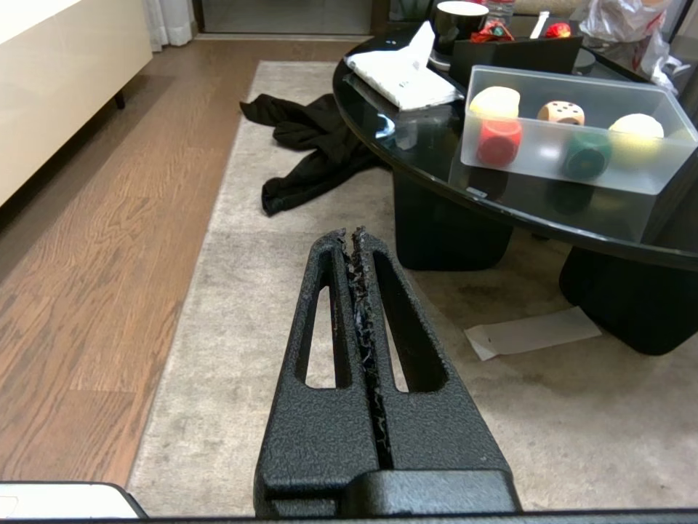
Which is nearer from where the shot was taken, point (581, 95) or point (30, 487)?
point (30, 487)

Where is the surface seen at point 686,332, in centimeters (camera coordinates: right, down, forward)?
(60.3, 12.6, 91.5)

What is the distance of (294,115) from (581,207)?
1.15 meters

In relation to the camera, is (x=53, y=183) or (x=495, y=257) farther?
(x=53, y=183)

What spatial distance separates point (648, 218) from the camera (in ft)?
1.90

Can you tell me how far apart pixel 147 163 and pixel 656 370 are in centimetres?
138.3

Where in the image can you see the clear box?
(564, 156)

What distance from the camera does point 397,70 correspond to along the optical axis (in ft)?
2.61

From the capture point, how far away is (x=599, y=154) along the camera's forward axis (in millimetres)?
591

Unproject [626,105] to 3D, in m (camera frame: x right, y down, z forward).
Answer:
(0.380, -0.216, 0.694)

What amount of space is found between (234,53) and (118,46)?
756mm

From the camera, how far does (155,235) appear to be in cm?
116.1

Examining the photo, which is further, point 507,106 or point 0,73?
point 0,73

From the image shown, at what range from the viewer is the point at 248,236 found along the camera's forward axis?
1.18 metres

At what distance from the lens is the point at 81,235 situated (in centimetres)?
114.4

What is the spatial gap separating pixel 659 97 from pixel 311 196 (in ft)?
2.70

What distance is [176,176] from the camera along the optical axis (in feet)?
4.50

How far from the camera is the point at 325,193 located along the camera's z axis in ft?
4.39
